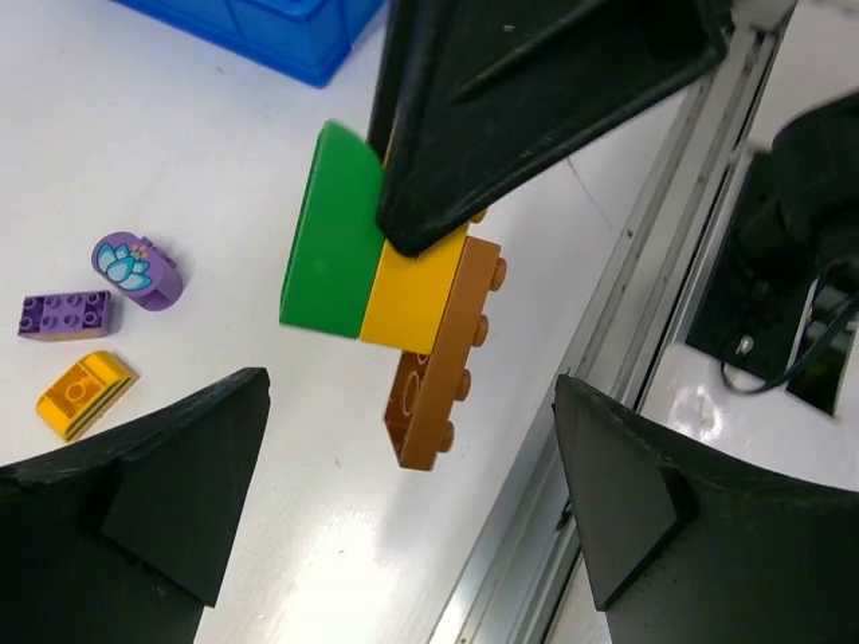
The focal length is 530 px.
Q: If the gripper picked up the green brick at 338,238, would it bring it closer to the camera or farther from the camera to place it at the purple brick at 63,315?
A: farther
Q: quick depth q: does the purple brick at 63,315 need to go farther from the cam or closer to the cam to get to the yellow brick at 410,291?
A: closer
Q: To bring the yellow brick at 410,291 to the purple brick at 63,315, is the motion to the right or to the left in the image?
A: left
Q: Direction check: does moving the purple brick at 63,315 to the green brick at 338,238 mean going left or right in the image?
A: right
